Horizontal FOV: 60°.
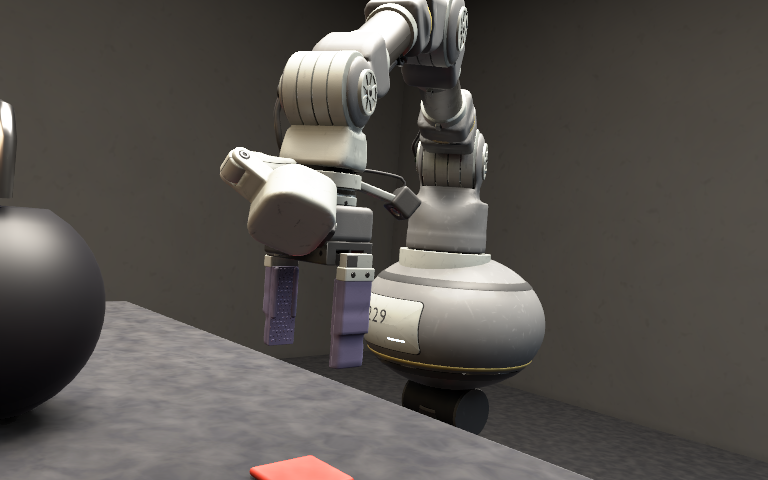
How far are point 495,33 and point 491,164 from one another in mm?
912

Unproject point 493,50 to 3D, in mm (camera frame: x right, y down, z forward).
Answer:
(761, -1317, 4633)

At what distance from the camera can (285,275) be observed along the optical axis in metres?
0.632

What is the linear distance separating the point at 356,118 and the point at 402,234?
4.694 meters

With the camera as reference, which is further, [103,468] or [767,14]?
[767,14]

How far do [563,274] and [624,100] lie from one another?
3.592ft

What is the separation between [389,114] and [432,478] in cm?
476.6

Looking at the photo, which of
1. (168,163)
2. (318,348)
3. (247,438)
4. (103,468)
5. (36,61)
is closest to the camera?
(103,468)

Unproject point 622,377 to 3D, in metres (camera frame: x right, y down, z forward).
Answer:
(1.364, 0.786, 3.813)

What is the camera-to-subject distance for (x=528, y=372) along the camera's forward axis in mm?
4304

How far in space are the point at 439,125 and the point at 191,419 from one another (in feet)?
1.865

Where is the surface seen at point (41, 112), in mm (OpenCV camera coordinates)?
(-1859, -692, 3619)

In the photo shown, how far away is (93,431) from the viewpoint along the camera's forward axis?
2.264 ft

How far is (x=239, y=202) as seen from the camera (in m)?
4.437

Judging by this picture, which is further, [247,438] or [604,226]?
[604,226]

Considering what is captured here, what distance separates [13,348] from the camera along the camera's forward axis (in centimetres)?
60.9

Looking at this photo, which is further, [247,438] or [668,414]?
[668,414]

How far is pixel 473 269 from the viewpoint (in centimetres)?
113.5

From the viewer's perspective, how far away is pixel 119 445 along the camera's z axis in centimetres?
65.6

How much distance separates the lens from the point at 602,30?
3999 millimetres

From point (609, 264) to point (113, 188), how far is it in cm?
293.4

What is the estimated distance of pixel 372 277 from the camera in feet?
1.830

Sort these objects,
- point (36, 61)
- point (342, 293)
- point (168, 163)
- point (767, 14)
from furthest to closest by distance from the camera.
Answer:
1. point (168, 163)
2. point (36, 61)
3. point (767, 14)
4. point (342, 293)
